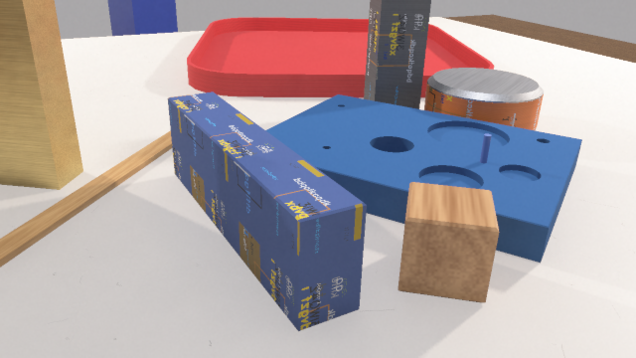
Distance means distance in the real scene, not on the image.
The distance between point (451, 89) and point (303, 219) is 24.1 cm.
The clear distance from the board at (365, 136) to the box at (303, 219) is 0.4 cm.
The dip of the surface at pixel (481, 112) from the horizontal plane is 90 degrees.
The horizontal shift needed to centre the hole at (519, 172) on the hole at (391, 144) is 7.5 cm.
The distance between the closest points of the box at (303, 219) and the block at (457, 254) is 2.1 cm.
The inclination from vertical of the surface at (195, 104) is 90 degrees.
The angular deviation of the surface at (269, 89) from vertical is 0 degrees.
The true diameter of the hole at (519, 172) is 2.2 cm.
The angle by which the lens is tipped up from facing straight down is 65 degrees.
